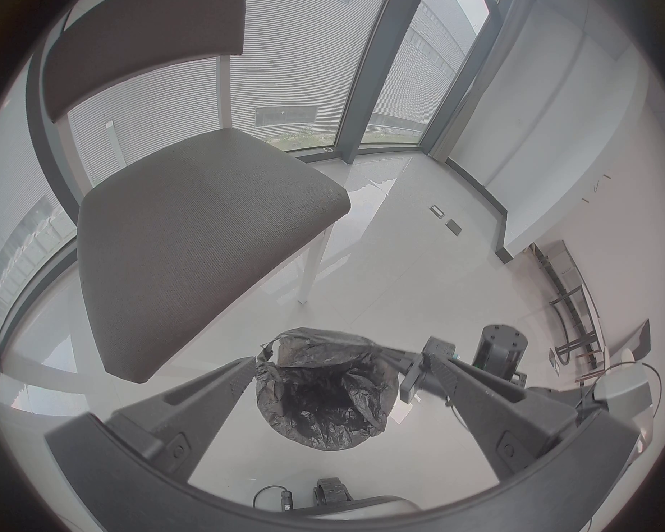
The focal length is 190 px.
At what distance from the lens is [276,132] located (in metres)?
0.87

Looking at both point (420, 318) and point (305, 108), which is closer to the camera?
point (420, 318)

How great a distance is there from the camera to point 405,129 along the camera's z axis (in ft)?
5.06

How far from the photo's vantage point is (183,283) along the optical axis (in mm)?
143

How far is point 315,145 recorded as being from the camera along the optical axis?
111.7 centimetres

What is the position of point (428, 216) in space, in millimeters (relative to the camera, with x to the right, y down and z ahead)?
(654, -339, 1156)

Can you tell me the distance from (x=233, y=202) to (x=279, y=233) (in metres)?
0.07

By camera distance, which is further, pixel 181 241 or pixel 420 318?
pixel 420 318

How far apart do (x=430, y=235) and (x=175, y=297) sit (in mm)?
1181

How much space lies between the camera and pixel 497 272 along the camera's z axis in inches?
42.94

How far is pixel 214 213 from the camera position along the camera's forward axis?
7.50 inches

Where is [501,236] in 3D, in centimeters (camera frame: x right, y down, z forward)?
(160.9, -28.8, 137.1)

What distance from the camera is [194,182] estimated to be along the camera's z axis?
209mm

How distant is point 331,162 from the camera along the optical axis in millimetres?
1185

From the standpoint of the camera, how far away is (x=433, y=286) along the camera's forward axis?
828 mm

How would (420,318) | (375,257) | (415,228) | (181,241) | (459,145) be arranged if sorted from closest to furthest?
(181,241) → (420,318) → (375,257) → (415,228) → (459,145)

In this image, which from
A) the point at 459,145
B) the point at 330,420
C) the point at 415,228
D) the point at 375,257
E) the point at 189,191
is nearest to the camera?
the point at 189,191

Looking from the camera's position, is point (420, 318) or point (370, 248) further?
point (370, 248)

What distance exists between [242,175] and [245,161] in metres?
0.04

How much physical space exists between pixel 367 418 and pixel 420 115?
7.761 feet

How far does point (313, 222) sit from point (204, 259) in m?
0.13

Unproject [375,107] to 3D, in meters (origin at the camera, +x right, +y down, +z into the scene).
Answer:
(0.313, -1.172, 1.094)

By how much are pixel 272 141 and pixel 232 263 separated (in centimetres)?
104.9
